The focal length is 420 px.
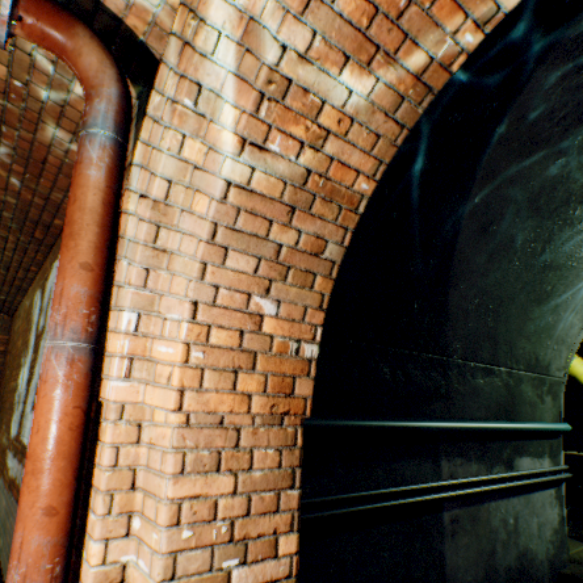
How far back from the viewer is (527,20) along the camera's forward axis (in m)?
2.33

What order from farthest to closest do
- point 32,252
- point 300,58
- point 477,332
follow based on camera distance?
point 32,252, point 477,332, point 300,58

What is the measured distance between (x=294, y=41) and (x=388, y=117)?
1.65ft

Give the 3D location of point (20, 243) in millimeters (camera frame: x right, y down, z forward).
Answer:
(-3596, -610, 5757)

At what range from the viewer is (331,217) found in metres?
1.93

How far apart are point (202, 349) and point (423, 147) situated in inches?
78.6

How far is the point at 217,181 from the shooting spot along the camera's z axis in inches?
65.1

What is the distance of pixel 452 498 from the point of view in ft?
11.3

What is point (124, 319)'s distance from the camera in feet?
5.95

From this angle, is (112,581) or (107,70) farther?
(107,70)

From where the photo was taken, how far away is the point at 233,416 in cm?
178

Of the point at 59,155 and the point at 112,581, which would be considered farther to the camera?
the point at 59,155

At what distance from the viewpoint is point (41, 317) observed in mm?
5467

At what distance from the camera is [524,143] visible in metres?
3.01

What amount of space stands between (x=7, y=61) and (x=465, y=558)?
5217 mm

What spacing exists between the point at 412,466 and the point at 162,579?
8.05 ft

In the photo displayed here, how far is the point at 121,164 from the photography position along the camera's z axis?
2.10 metres

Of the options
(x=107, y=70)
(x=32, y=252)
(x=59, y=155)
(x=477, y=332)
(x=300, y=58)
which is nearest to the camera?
(x=300, y=58)

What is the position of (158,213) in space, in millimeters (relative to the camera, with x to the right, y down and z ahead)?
(-564, -323, 1833)

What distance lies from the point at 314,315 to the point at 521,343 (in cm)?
350

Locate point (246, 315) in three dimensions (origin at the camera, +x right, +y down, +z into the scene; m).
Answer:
(-0.19, 0.11, 1.81)

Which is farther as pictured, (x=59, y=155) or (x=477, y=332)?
(x=477, y=332)

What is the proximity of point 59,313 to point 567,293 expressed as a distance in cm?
496
